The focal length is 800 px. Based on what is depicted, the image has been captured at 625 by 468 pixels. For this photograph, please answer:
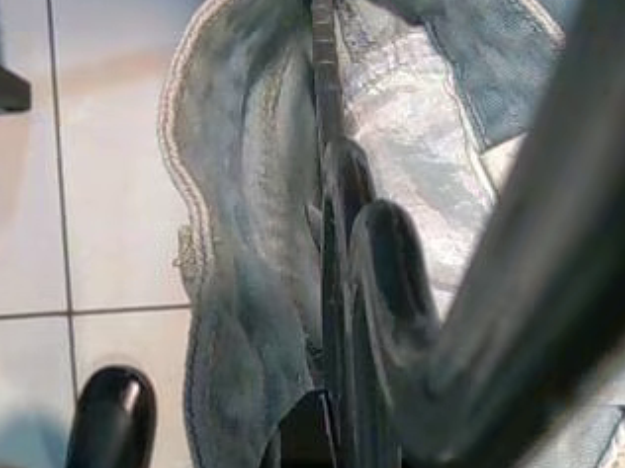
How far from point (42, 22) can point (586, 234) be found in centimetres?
66.5

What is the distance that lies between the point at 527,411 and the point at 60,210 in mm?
622

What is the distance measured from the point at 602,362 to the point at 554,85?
0.069 ft

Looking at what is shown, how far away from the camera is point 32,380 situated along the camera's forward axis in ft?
2.091

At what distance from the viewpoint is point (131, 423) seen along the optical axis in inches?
24.05

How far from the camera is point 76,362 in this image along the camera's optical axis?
63.5 centimetres

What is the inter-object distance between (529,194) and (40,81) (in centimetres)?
64.8

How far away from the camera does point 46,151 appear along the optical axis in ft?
2.119

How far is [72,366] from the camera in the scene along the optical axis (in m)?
0.635

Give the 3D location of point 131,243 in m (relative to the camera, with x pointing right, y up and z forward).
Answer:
(-0.148, -0.008, 0.637)

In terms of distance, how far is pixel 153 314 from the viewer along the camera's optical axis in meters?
0.633

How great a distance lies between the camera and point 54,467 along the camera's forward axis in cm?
63.2

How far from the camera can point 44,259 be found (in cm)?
64.2

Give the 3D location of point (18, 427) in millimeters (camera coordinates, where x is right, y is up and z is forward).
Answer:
(-246, -161, 636)

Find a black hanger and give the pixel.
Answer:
(339, 235)
